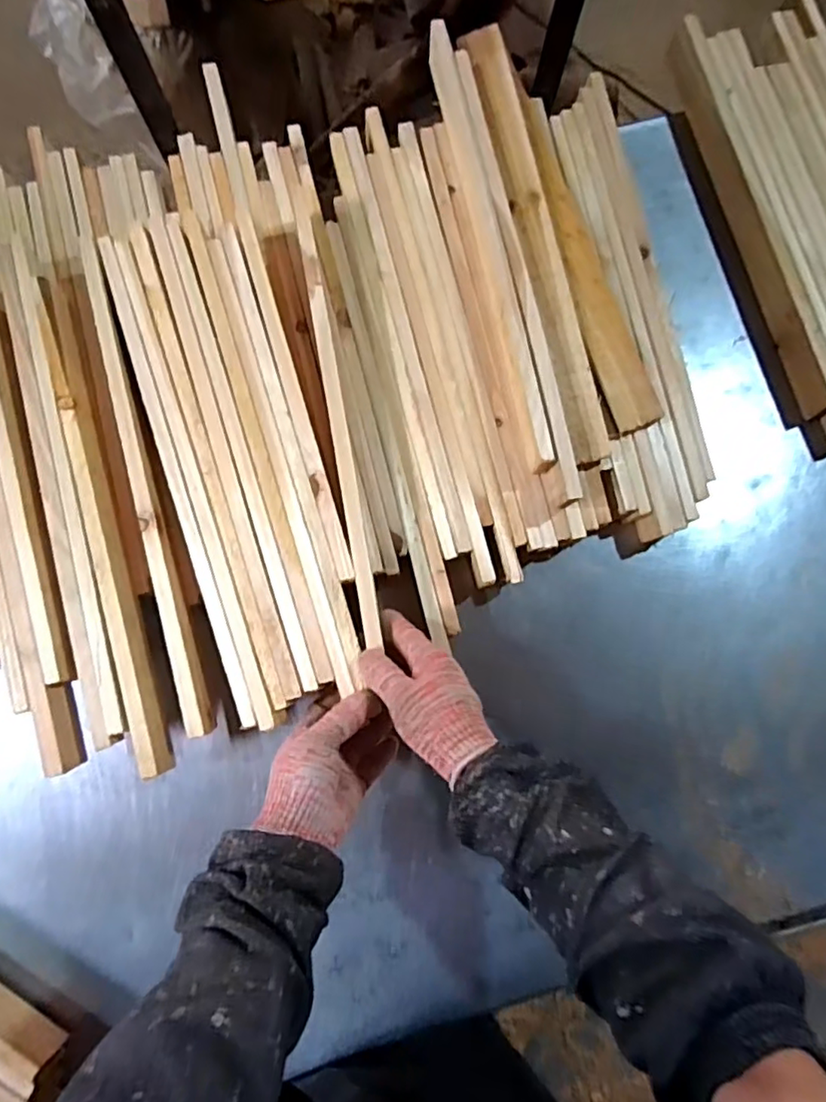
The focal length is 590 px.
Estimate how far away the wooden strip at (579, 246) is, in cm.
63.8
